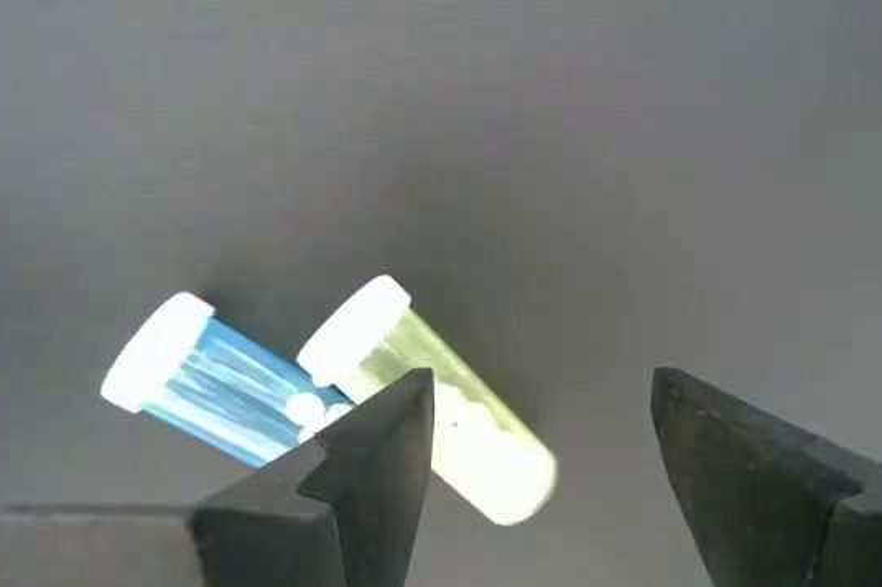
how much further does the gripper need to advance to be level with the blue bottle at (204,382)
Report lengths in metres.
For the fingertips to be even with the blue bottle at (204,382), the arm must advance 0.006 metres.
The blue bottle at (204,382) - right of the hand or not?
No
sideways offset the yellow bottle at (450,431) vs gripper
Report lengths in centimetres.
Centering the tool tip on the yellow bottle at (450,431) calls for a sideways translation of 1.9 centimetres to the left.
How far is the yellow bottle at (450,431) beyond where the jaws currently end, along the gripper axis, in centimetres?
Moving straight along its axis, the tool tip reaches the level of the yellow bottle at (450,431) after 1.2 centimetres.
